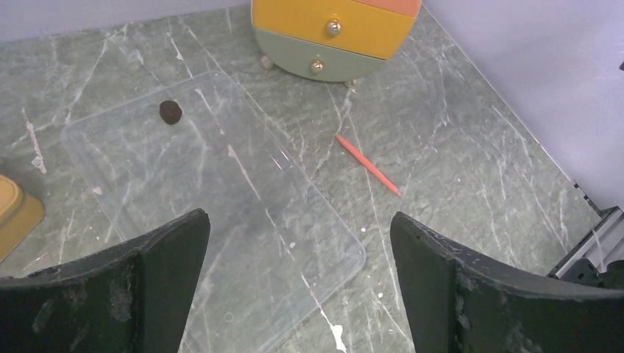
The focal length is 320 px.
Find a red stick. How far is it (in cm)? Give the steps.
Position in the image: (363, 159)
Opposite edges: (336, 134), (400, 196)
Apparent span = √((400 − 336)² + (196 − 134)²) = 89 px
Actual span ≈ 14.5 cm
Distance from the camera = focal length × actual span ÷ apparent span = 320 × 14.5 ÷ 89 = 52.1 cm
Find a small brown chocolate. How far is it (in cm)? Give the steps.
Position in the image: (170, 108)
Opposite edges: (162, 102), (177, 120)
Apparent span = √((177 − 162)² + (120 − 102)²) = 23 px
Actual span ≈ 3.4 cm
Distance from the camera = focal length × actual span ÷ apparent span = 320 × 3.4 ÷ 23 = 47.3 cm
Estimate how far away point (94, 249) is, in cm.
37.3
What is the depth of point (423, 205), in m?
0.528
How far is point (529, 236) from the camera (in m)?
0.564
